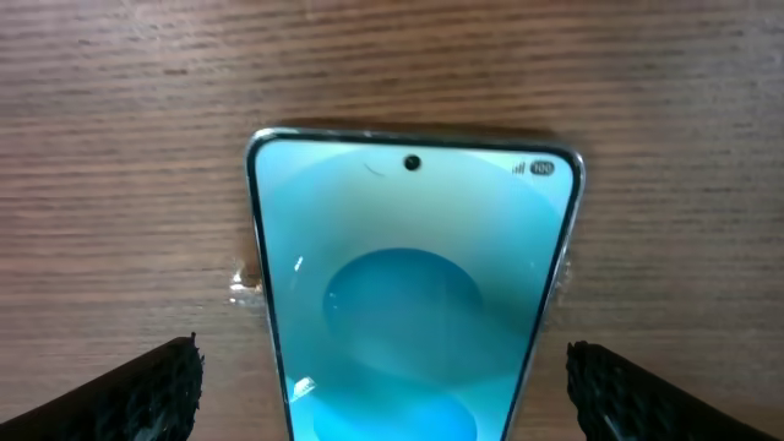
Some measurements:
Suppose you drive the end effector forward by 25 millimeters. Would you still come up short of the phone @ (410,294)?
no

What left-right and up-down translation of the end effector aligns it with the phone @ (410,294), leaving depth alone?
Roughly 5 millimeters right and 13 millimeters up.

